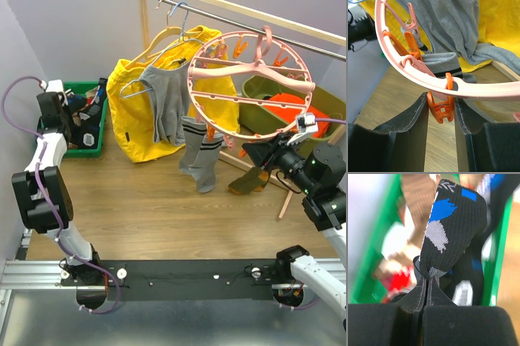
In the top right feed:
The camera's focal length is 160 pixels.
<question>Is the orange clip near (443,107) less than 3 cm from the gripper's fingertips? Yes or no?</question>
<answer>Yes</answer>
